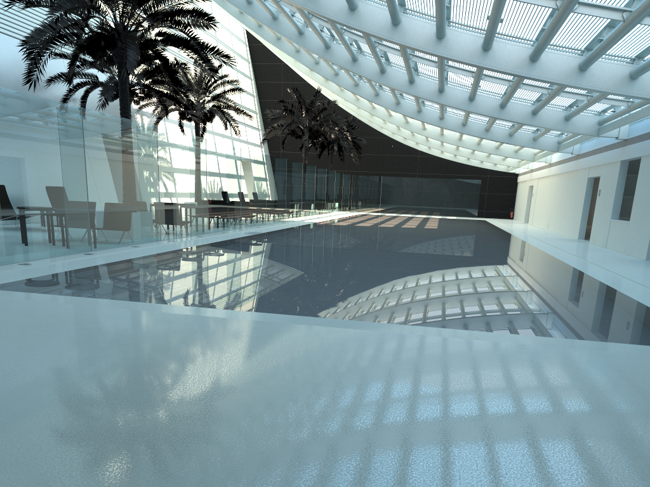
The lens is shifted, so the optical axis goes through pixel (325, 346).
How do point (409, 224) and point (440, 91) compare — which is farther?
point (409, 224)

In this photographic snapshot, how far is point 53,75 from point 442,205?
28200 millimetres

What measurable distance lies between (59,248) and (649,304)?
32.0ft

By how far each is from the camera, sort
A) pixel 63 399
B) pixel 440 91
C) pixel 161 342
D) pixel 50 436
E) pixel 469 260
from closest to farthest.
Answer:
pixel 50 436 < pixel 63 399 < pixel 161 342 < pixel 469 260 < pixel 440 91

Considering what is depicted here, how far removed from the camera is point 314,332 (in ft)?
17.6

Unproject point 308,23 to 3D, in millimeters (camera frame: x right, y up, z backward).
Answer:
(-435, 8676, -14867)

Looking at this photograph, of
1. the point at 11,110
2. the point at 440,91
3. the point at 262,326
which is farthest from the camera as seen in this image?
the point at 440,91

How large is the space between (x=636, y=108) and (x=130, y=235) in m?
12.3

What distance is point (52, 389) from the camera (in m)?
3.62

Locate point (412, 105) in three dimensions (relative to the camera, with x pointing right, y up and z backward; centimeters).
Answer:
(363, 995, -2284)

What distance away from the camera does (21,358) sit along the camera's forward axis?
4214 mm

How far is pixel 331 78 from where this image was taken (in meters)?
23.2

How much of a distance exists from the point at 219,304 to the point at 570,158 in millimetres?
21944

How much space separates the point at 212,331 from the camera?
5258 millimetres

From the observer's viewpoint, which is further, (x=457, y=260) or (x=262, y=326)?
(x=457, y=260)

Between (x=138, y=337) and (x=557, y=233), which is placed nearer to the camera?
(x=138, y=337)

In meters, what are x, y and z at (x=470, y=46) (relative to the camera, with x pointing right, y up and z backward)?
(2.94, 6.06, -11.17)

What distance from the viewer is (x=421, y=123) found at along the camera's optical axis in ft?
93.7

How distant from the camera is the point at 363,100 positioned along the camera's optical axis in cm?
2884

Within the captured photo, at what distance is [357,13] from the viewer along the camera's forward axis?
1144cm

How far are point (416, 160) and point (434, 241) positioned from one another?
84.8 feet

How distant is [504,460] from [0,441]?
2629 mm

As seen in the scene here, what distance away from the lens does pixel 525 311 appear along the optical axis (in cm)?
711
